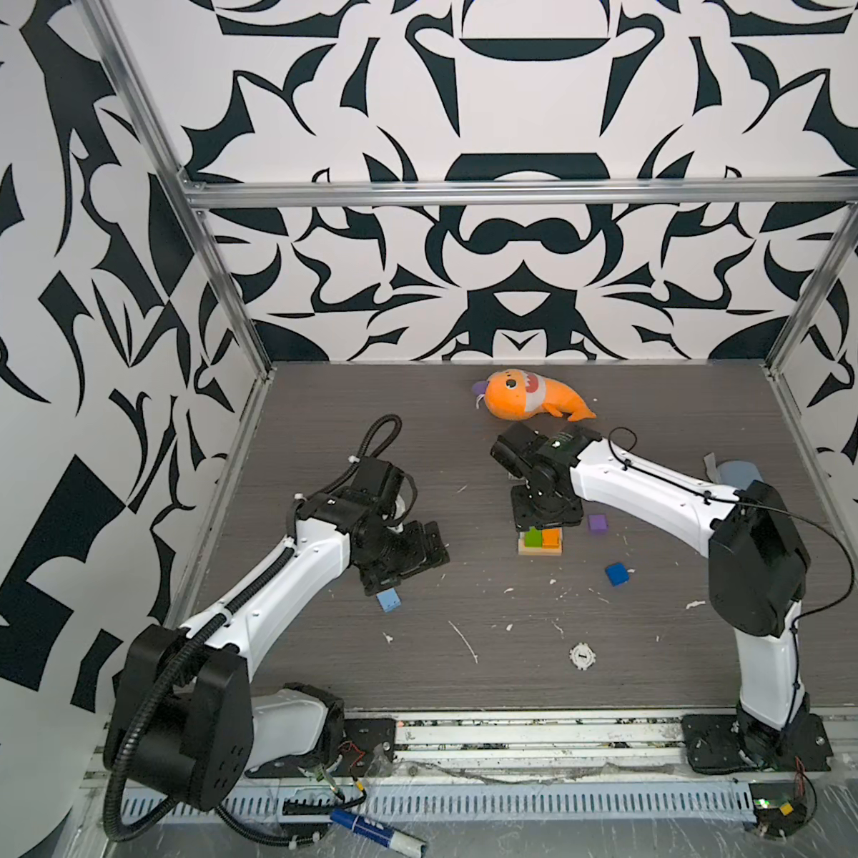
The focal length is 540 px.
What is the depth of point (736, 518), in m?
0.536
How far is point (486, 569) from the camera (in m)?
0.925
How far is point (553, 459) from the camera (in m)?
0.640
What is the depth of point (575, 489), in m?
0.641
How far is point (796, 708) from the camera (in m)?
0.632
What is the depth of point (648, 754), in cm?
74.8
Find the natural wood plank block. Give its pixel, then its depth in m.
(524, 550), 0.935 m
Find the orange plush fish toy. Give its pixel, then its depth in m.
(515, 401), 1.065 m
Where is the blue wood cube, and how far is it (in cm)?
(618, 574), 92.0 cm
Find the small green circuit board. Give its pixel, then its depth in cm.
(778, 812), 71.1 cm
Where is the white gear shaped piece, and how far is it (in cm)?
(583, 656), 83.1 cm
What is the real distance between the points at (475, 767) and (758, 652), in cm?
41.9
